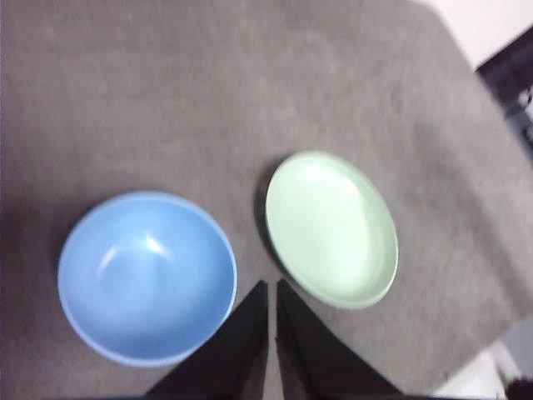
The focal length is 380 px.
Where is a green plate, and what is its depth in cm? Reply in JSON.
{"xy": [330, 222], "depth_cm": 48.1}
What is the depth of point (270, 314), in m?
0.39
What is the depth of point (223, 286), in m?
0.34
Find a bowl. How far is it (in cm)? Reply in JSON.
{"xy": [146, 274], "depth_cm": 34.8}
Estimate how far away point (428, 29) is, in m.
0.95
